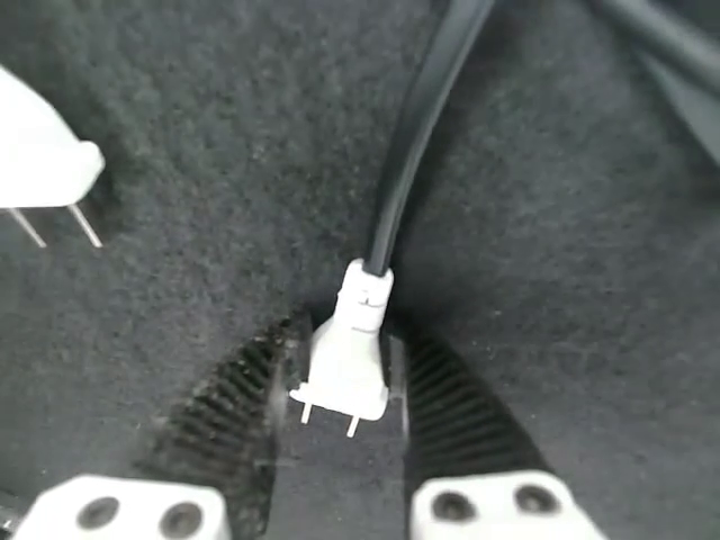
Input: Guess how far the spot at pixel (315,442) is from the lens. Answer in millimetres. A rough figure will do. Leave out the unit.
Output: 152
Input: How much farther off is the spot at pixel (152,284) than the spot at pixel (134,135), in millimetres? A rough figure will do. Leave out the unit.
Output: 24
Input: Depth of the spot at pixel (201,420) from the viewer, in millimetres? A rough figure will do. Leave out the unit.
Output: 93
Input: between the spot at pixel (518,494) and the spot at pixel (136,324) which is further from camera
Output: spot at pixel (136,324)
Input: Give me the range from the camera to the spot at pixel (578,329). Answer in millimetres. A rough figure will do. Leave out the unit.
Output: 110
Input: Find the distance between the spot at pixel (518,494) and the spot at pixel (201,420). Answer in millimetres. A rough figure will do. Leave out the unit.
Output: 55
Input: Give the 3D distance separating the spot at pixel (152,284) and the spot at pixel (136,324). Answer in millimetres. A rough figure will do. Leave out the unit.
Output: 17
